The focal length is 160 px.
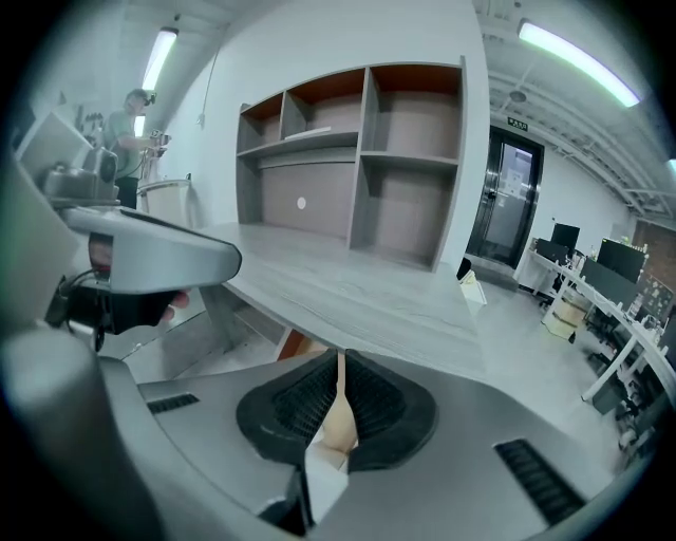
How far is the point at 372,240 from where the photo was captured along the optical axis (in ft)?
1.850

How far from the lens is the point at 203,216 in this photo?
117.5cm

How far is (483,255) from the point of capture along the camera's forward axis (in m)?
2.483

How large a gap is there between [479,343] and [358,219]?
431 mm

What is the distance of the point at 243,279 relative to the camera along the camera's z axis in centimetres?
26.7

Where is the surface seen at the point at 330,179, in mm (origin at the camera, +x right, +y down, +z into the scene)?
(-39, -348, 552)

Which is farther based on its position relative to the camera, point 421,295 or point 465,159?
point 465,159

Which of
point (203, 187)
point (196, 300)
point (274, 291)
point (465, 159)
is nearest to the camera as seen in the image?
point (274, 291)

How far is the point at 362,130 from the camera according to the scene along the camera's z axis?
1.093ft

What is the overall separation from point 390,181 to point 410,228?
0.549 feet

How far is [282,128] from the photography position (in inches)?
16.87

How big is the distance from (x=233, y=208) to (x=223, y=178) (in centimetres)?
25.5

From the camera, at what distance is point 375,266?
38.1 cm

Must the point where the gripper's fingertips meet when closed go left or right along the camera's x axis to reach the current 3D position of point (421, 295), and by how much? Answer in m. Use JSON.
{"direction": "right", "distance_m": 0.160}

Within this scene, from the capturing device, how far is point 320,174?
563mm

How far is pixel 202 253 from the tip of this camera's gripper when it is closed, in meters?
0.099

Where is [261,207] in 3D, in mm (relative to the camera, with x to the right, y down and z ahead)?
(-423, -342, 771)

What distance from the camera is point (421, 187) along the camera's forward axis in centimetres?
42.5

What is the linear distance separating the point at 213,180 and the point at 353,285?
137.9cm

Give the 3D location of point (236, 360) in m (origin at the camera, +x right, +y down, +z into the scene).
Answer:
(-0.596, 0.510, 0.747)

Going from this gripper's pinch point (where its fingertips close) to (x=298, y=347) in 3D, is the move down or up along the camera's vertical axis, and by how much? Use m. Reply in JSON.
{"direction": "down", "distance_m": 0.098}

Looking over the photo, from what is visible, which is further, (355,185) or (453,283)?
(355,185)

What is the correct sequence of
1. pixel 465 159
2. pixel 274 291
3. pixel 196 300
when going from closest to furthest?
1. pixel 274 291
2. pixel 465 159
3. pixel 196 300

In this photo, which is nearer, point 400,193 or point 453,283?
point 453,283

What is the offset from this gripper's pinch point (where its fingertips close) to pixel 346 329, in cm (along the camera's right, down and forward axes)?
(1.5, 1.8, 8.4)

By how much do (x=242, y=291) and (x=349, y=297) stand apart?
6.87 inches

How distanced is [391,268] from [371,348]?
9.64 inches
